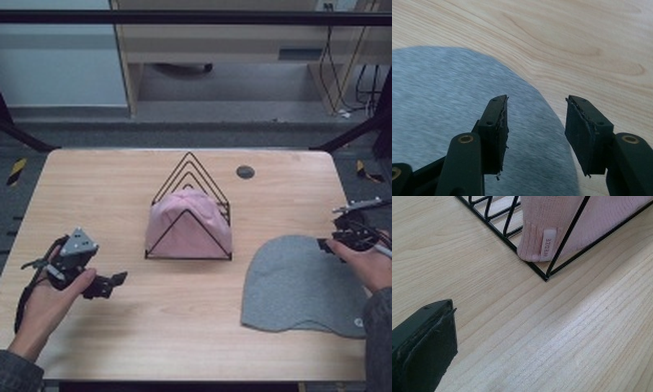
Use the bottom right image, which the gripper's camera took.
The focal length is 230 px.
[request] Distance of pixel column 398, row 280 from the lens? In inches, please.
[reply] 8.1in.
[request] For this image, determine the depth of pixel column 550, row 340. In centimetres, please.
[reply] I'd estimate 17.5cm.
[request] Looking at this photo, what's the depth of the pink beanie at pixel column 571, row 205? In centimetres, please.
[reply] Maybe 15.9cm.
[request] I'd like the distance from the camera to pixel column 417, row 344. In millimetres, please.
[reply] 68mm from the camera.
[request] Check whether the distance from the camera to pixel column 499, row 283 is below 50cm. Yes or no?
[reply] Yes
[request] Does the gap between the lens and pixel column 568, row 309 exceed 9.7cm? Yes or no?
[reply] Yes
